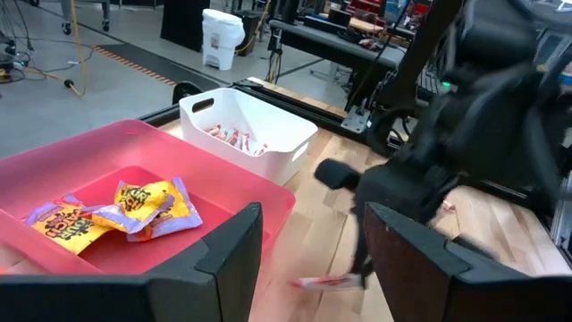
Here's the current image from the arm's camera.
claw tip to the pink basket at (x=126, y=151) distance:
0.369 m
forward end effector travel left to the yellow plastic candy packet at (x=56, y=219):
0.154 m
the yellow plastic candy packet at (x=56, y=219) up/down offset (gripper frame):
down by 0.096 m
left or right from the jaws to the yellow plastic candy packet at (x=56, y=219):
left
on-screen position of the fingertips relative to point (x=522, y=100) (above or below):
below
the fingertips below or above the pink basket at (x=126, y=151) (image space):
below
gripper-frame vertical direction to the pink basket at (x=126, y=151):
down
